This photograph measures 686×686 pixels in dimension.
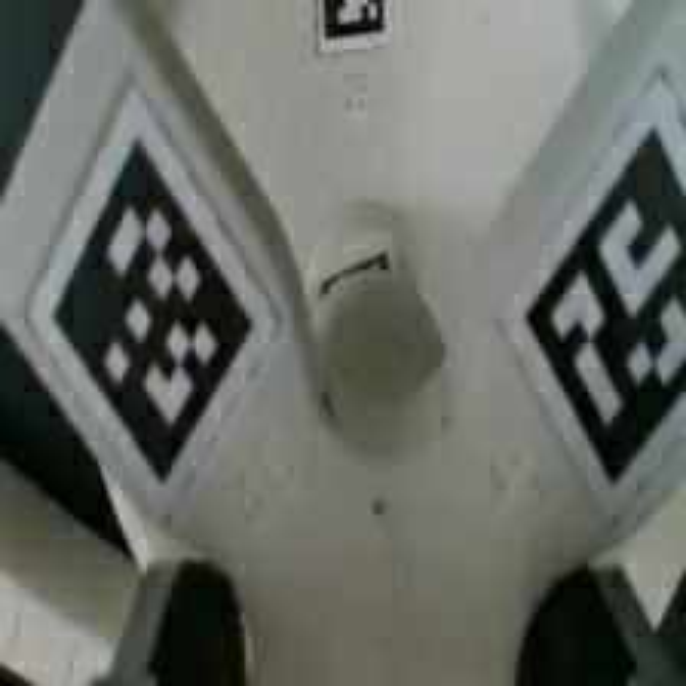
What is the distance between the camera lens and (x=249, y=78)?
0.16m

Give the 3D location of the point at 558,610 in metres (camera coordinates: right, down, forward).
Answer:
(0.030, 0.022, 0.070)

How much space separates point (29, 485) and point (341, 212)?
5.43 inches

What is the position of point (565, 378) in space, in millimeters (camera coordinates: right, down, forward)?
(27, 3, 61)

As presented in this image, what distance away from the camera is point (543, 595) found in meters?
0.07

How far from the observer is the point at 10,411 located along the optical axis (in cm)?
18.7

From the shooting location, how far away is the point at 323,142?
0.16 meters

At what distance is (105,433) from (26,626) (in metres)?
0.15

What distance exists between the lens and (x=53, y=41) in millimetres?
163

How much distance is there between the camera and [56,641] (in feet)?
0.58

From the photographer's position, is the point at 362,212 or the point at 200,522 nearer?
the point at 200,522

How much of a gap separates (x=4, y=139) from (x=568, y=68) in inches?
7.55

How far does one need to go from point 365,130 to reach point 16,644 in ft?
0.54

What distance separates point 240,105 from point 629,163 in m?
0.13

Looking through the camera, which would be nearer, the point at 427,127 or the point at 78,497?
the point at 427,127

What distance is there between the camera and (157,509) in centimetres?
6.8

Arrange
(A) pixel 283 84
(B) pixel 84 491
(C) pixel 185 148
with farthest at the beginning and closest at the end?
(B) pixel 84 491
(A) pixel 283 84
(C) pixel 185 148

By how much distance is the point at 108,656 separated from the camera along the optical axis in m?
0.18

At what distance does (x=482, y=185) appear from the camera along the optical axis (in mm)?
165

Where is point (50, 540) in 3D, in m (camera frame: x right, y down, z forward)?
(-0.114, 0.044, 0.185)

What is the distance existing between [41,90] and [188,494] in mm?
142

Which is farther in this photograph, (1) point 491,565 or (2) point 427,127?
(2) point 427,127

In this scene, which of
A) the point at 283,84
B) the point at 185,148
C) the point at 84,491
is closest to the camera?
the point at 185,148
